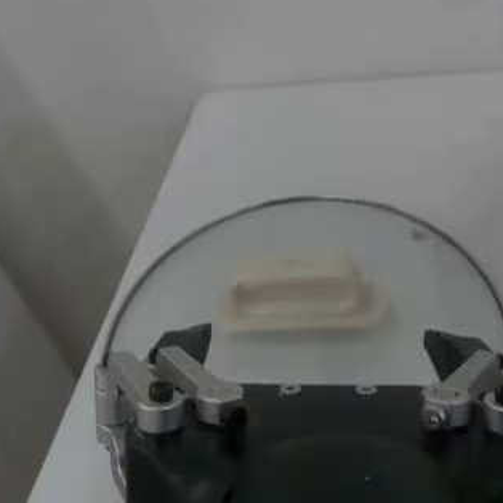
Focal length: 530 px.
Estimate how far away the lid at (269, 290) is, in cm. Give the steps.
Real size ≈ 26.8 cm
Opposite edges: (132, 290), (494, 290)
Apparent size = 494 − 132 = 362 px
Depth = focal length × real size ÷ apparent size = 530 × 26.8 ÷ 362 = 39.2 cm
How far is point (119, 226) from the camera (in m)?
0.779
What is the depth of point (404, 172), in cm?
48.0
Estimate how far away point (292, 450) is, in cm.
13.6
